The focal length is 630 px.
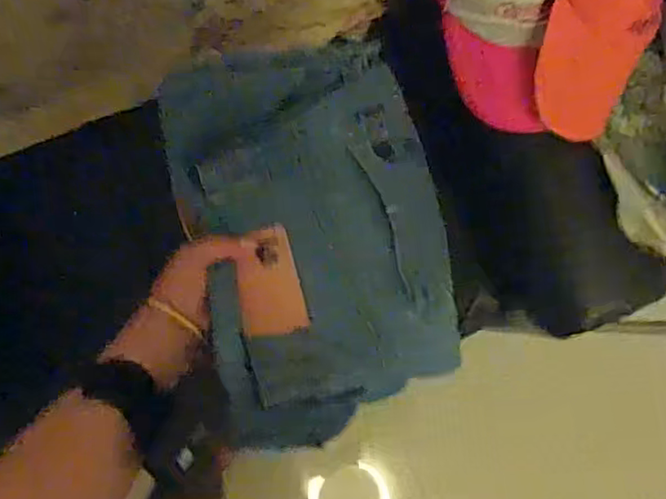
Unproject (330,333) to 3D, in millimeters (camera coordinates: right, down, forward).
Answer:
(-2, 67, 501)

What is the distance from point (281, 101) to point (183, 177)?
99mm

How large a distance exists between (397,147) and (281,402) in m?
0.22

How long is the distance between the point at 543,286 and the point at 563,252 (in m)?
0.05

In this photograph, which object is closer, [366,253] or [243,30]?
[366,253]

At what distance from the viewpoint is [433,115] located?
2.745ft

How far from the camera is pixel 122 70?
0.71m

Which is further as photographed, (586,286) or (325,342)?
(586,286)

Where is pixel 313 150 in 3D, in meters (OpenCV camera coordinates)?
(-0.016, -0.079, 0.500)

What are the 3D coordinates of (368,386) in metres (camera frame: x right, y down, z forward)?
(0.029, 0.111, 0.512)

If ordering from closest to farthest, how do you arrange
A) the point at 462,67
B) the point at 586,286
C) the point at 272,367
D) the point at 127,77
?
1. the point at 272,367
2. the point at 462,67
3. the point at 127,77
4. the point at 586,286

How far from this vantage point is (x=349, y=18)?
2.546 ft

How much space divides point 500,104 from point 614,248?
0.28 m

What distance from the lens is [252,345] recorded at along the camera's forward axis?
1.588 feet

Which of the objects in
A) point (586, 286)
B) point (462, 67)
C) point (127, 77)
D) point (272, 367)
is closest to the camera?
point (272, 367)

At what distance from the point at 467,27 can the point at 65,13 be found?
41.3 centimetres

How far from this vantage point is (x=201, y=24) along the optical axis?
0.69m

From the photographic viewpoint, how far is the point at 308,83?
502 mm

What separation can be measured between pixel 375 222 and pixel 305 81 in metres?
0.13

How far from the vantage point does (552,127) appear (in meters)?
0.62

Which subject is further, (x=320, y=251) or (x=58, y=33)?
(x=58, y=33)

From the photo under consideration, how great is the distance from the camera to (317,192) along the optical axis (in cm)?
50.1

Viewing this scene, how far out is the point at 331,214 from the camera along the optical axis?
1.652 ft
